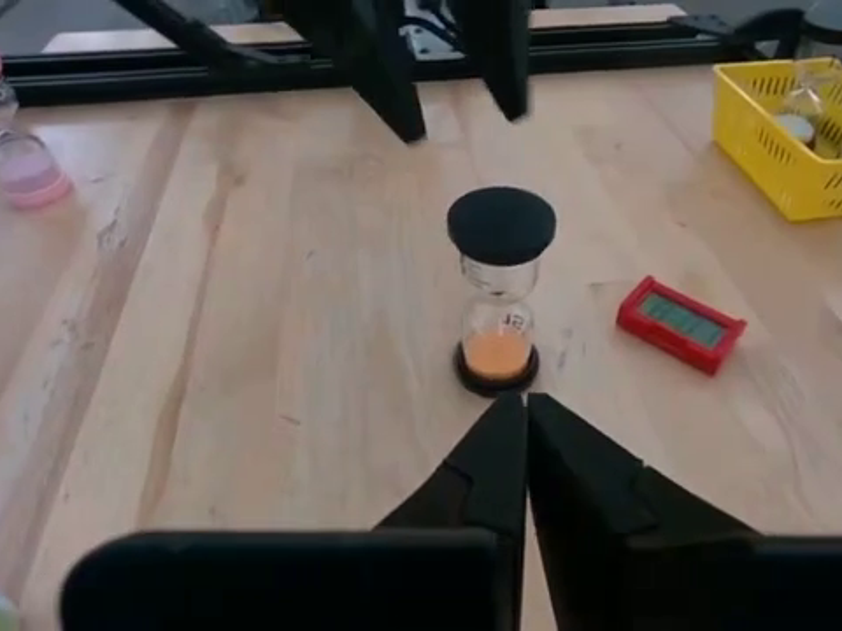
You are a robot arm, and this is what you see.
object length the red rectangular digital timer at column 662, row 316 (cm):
6.2
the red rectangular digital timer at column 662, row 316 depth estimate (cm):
32.5
